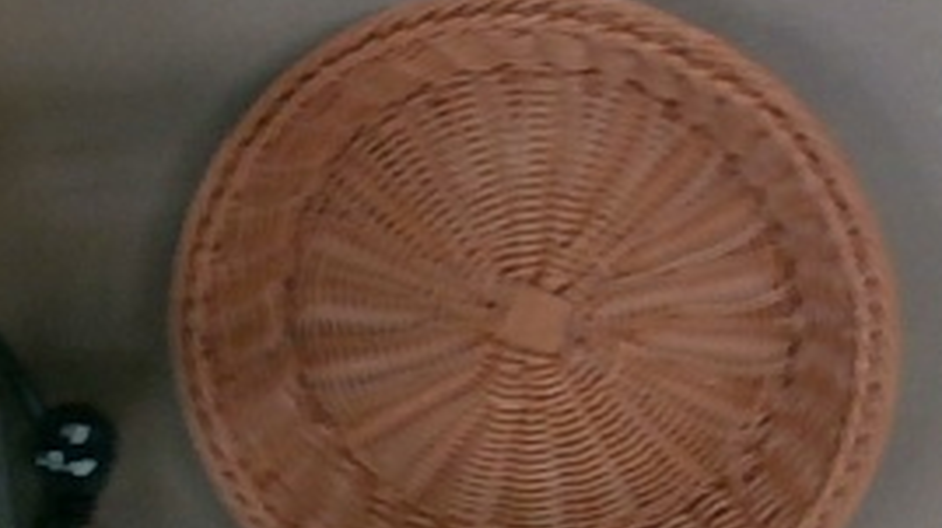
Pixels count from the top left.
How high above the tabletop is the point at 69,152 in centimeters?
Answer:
Relative to the tabletop, the height of the point at 69,152 is 0 cm.
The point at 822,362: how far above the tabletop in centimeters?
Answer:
Relative to the tabletop, the height of the point at 822,362 is 3 cm.
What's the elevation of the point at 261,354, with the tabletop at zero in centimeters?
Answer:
Measured up from the tabletop, the point at 261,354 is at 3 cm.
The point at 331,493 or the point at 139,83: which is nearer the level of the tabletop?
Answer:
Of the point at 331,493 and the point at 139,83, the point at 139,83 is lower.
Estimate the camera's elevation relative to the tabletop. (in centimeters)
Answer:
The camera is 56 cm above the tabletop.
